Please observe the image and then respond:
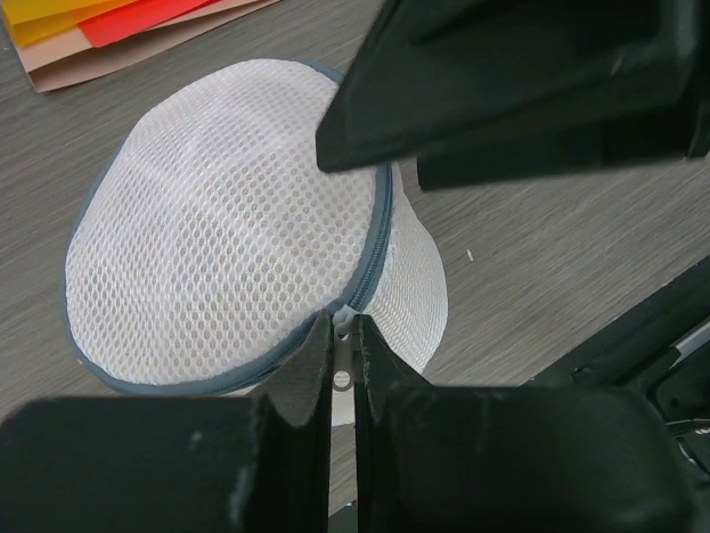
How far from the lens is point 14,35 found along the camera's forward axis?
1.042 ft

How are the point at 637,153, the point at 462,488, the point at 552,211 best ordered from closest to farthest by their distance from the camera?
the point at 462,488, the point at 637,153, the point at 552,211

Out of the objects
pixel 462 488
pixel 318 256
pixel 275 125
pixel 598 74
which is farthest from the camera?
pixel 275 125

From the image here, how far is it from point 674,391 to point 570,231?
0.131 m

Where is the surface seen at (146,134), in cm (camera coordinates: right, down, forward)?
(-9.3, -5.9, 20.0)

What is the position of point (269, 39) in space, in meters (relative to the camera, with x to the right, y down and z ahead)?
(-0.071, -0.189, 0.372)

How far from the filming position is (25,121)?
0.347m

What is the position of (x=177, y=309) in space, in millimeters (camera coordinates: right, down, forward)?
(-65, 16, 163)

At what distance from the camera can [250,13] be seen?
0.377 metres

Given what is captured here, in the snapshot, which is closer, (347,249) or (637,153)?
(637,153)

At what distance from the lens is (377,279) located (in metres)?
0.162

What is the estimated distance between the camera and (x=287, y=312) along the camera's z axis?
0.502 ft

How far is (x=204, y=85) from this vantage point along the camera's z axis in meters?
0.207

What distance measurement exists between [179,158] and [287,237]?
63mm

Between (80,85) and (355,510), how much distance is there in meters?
0.381

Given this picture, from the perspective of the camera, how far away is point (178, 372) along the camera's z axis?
0.161m

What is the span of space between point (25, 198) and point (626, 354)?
1.518 ft

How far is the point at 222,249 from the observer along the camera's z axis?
16.3cm

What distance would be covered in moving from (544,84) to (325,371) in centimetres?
7.0

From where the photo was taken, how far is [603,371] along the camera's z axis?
32.5 cm

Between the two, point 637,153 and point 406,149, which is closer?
point 406,149

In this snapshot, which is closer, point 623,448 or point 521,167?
point 623,448

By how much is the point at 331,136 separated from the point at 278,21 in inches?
12.60
